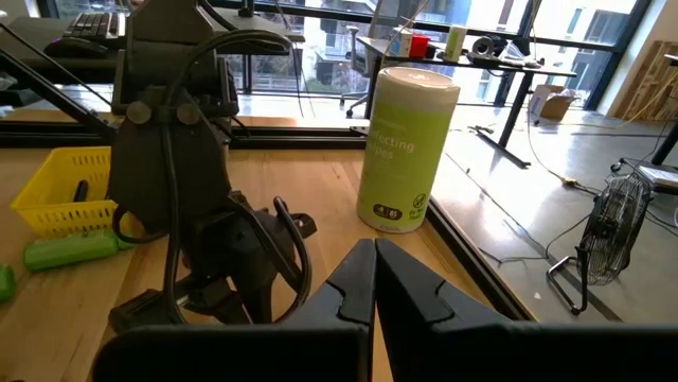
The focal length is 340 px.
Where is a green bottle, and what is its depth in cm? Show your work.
Pixel: (81, 247)
Edges: (74, 234), (79, 261)
Apparent span = sqrt((79 - 74)**2 + (261 - 234)**2) = 27 px
Actual span ~ 3.1 cm
Depth = focal length * actual span / apparent span = 340 * 3.1 / 27 = 39.0 cm
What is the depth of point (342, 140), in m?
0.734
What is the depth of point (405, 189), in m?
0.463
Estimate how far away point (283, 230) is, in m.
0.261
